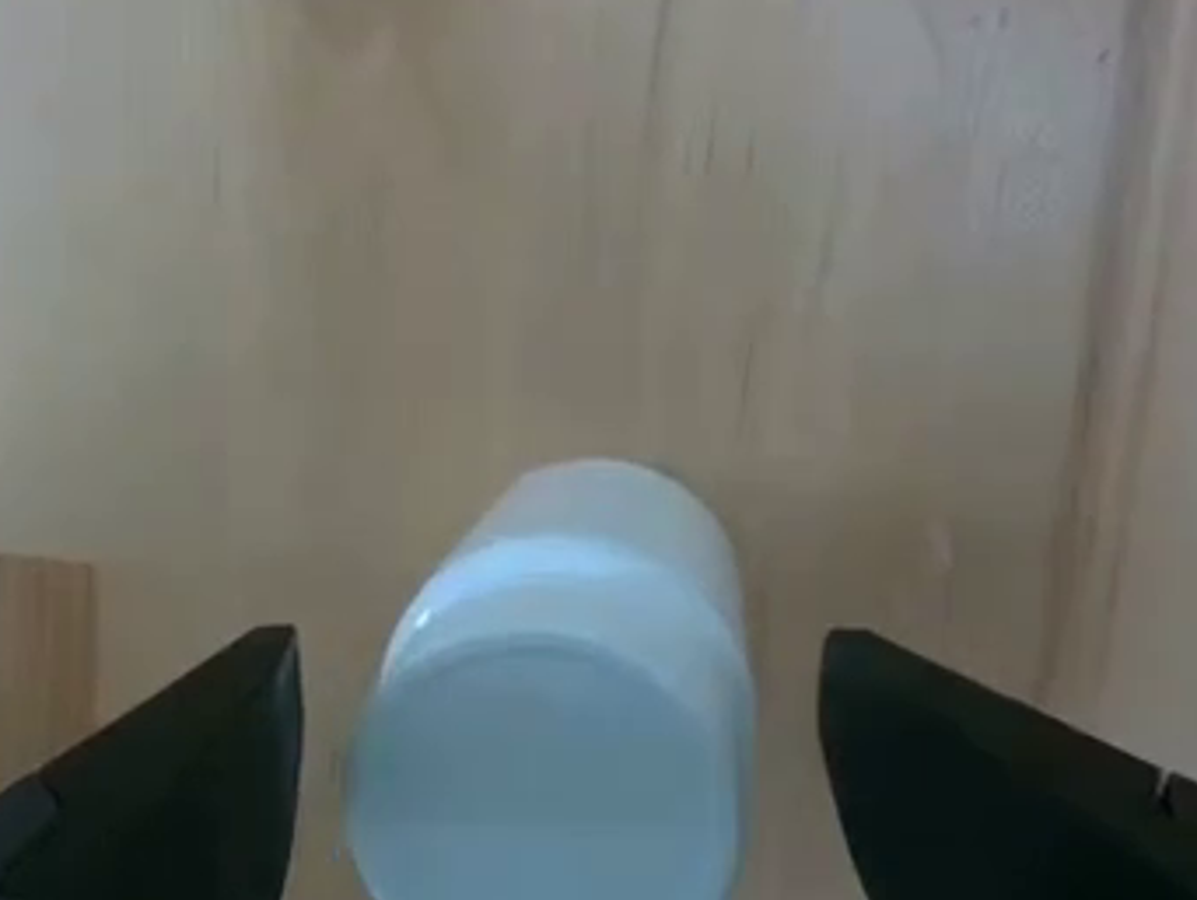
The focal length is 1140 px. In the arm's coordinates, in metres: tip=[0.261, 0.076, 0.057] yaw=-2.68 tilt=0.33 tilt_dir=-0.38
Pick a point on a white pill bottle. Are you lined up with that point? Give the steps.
White pill bottle: pixel (558, 733)
Going straight down, the gripper lands at: (566, 678)
Error right in the picture ≈ 0.000 m
Error up in the picture ≈ -0.004 m
Picture right, in the arm's axes = (cos(yaw), sin(yaw)) = (cos(-2.68), sin(-2.68)) = (-0.895, -0.445)
Picture up, in the arm's axes = (-sin(yaw), cos(yaw)) = (0.445, -0.895)
Move = error right × picture right + error up × picture up = 0.000 × (-0.895, -0.445) + (-0.004) × (0.445, -0.895) = (-0.002, 0.004) m
Target = tip + move = (0.261, 0.076) + (-0.002, 0.004) = (0.259, 0.080) m
Distance to move = √((-0.002)² + 0.004²) = 0.004 m
Lined up (within 0.02 m)? 0.004 < 0.02, so yes
